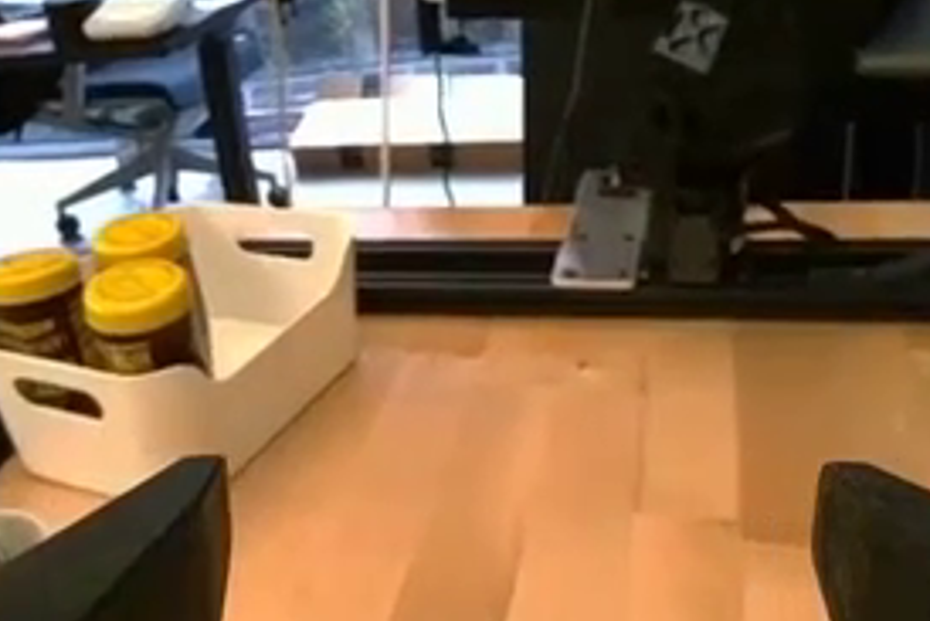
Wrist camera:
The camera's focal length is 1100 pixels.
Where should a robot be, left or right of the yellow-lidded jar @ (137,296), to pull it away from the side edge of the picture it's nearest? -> right
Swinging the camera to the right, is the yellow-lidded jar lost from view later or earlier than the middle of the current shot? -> earlier
